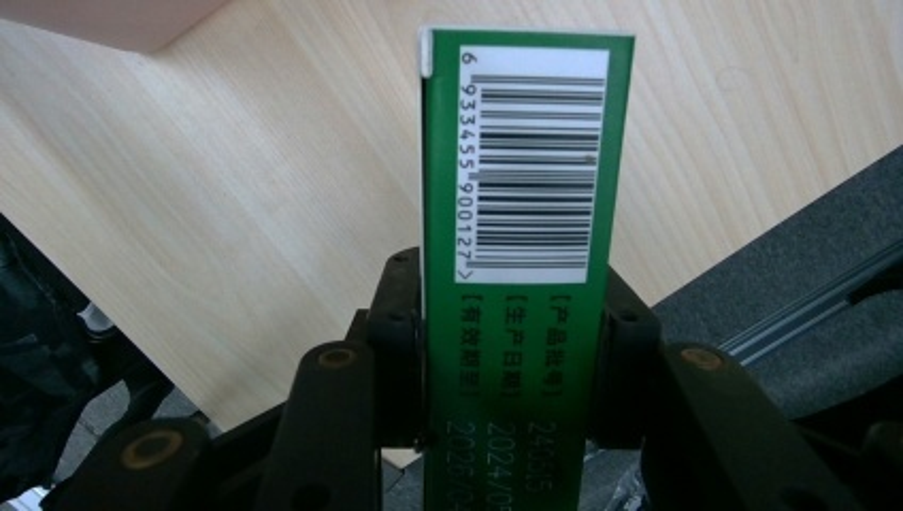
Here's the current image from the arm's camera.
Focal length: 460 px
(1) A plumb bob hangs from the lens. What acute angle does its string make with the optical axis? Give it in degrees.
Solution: 16
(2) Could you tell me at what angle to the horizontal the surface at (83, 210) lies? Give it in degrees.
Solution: 0
